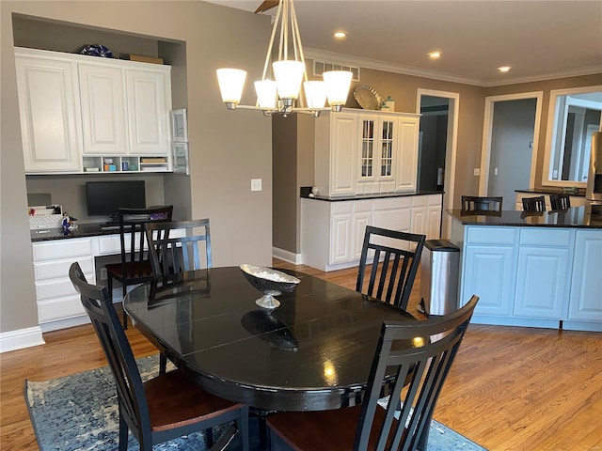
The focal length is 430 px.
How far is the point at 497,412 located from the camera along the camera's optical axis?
2.44 metres

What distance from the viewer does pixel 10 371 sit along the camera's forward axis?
284 centimetres

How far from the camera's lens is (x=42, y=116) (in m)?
3.38

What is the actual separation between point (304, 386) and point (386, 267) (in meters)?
1.13

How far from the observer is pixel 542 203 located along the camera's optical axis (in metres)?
4.46

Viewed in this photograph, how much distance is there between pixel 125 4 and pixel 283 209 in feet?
10.1

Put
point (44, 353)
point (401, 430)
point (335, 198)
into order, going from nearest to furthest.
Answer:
point (401, 430), point (44, 353), point (335, 198)

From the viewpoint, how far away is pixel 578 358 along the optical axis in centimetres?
312

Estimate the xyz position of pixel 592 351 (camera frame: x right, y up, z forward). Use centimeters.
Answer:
(219, -95, 323)

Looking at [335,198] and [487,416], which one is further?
[335,198]

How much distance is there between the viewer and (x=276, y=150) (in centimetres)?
575

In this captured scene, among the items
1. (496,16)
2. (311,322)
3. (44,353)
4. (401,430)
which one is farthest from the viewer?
(496,16)

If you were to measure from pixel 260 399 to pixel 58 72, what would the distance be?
3.24 metres

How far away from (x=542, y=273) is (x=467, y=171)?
420 cm

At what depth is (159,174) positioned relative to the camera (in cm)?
428

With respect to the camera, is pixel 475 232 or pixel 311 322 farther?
pixel 475 232

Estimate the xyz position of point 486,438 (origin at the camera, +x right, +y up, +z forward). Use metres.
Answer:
(0.96, -1.10, 2.21)

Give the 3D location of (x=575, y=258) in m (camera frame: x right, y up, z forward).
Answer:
(2.22, -0.27, 3.48)

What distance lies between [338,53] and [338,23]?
123 cm

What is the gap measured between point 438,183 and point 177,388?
7.61 metres

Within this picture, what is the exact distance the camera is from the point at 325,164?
530cm

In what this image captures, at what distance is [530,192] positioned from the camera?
6.45 meters

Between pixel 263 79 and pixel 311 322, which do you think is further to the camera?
pixel 263 79
